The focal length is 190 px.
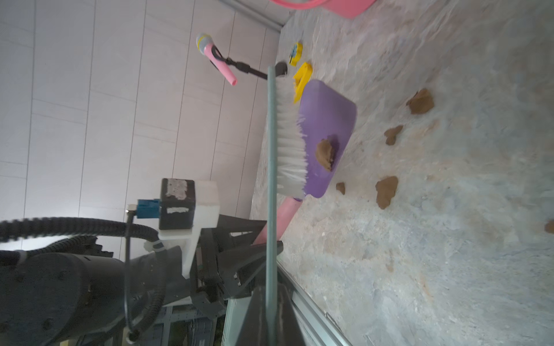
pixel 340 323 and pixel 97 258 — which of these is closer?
pixel 97 258

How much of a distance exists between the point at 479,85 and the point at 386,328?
0.982 feet

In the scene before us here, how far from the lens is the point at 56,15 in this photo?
53.6 cm

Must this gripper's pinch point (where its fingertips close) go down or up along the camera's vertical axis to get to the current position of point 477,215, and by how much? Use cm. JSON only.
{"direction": "up", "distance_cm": 2.0}

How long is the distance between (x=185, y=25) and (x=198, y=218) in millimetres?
732

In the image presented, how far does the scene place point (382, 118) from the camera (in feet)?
1.019

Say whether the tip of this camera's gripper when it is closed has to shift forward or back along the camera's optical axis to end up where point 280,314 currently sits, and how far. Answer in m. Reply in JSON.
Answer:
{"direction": "back", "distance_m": 0.022}

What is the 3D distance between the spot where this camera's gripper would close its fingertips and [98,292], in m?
0.144

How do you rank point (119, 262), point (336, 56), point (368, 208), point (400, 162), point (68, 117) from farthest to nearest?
point (68, 117)
point (336, 56)
point (368, 208)
point (400, 162)
point (119, 262)

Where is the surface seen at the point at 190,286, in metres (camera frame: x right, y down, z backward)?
(-0.084, 0.102, -0.207)

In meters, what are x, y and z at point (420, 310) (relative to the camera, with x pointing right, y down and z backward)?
(0.184, 0.143, -0.235)

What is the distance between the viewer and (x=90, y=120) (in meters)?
0.599

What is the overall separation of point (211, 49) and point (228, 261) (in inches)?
23.19

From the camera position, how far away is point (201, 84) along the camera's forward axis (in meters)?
0.693

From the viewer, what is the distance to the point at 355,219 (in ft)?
1.102

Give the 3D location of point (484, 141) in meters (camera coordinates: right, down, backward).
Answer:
(0.225, -0.041, -0.202)

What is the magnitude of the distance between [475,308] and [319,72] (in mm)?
471

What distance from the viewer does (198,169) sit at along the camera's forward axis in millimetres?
737

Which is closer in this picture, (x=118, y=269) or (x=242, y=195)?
(x=118, y=269)

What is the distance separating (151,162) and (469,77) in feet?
2.571

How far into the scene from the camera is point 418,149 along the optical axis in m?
0.258

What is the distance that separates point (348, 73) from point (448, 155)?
24.1 centimetres

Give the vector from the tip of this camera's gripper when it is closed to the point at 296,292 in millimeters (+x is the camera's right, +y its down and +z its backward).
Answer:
(64, 188, -361)

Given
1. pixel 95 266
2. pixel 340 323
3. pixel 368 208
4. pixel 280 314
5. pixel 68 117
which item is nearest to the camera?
pixel 280 314

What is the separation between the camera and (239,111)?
0.756 meters

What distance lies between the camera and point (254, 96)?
0.766 metres

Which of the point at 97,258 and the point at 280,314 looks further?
the point at 97,258
